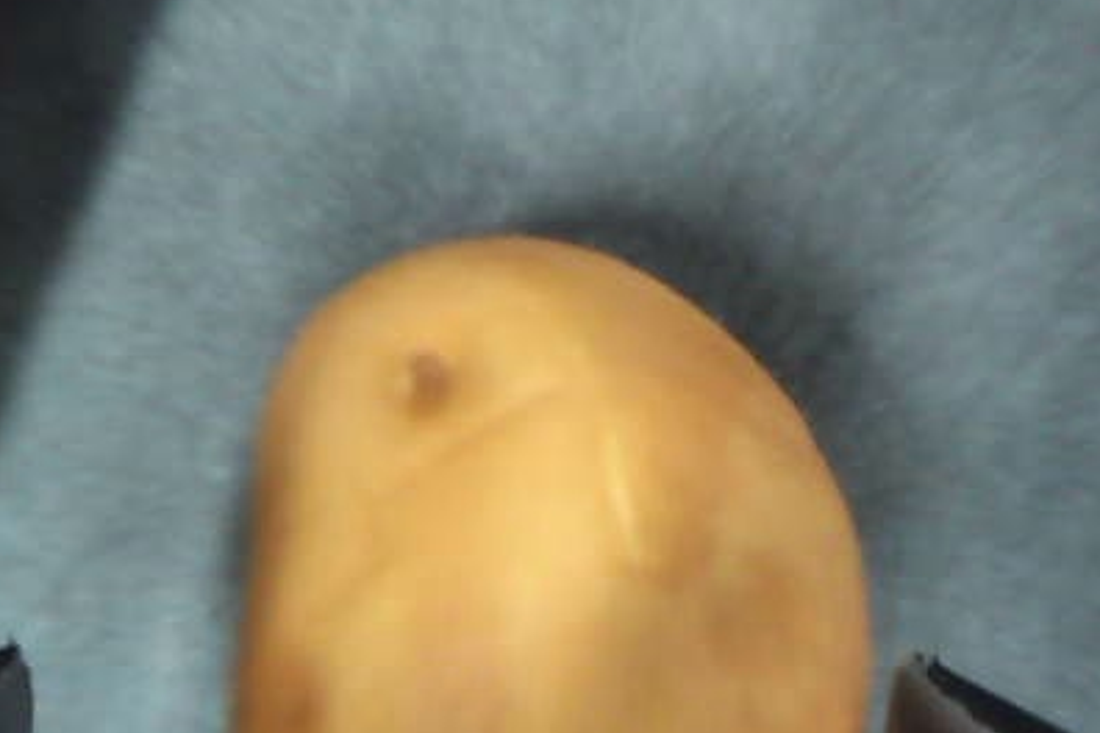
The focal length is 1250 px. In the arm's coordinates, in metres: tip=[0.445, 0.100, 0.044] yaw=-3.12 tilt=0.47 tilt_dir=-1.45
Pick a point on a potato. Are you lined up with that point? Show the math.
Potato: at (556, 645)
Going straight down, the gripper lands at: (482, 681)
Error right in the picture ≈ 0.007 m
Error up in the picture ≈ 0.006 m
Picture right, in the arm's axes = (cos(yaw), sin(yaw)) = (cos(-3.12), sin(-3.12)) = (-1.000, -0.022)
Picture up, in the arm's axes = (-sin(yaw), cos(yaw)) = (0.022, -1.000)
Move = error right × picture right + error up × picture up = 0.007 × (-1.000, -0.022) + 0.006 × (0.022, -1.000) = (-0.007, -0.006) m
New position = tip + move = (0.445, 0.100) + (-0.007, -0.006) = (0.438, 0.094) m
Length of the move = √((-0.007)² + (-0.006)²) = 0.009 m
Lined up (within 0.02 m)? 0.009 < 0.02, so yes
